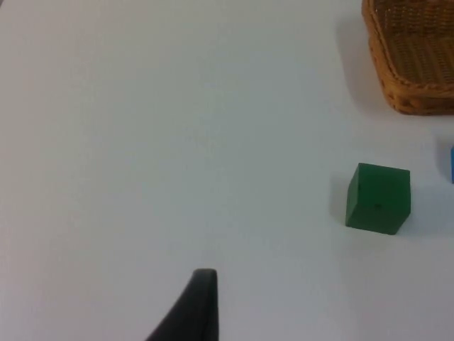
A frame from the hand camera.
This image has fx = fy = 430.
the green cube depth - 41 cm
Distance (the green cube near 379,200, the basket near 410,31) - 32 cm
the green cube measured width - 6 cm
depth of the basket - 60 cm
